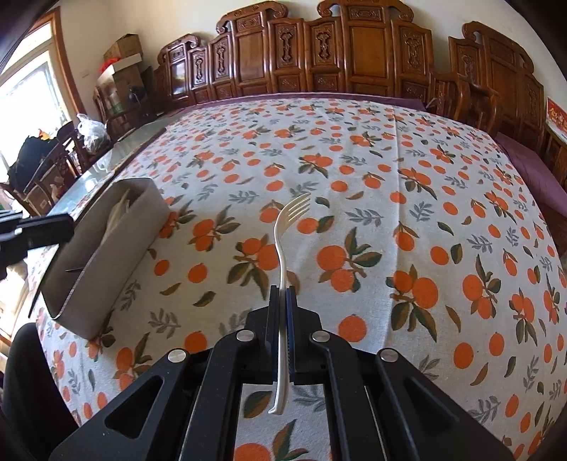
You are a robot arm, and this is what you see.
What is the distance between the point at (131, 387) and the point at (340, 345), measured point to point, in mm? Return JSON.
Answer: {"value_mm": 77}
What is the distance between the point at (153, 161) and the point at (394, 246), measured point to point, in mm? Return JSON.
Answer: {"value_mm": 495}
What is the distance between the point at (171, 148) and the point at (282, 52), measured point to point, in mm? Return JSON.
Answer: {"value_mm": 1040}
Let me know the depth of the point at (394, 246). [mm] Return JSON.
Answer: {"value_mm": 179}
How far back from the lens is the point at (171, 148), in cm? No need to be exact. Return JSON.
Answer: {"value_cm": 44}
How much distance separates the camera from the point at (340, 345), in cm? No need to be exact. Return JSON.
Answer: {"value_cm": 7}
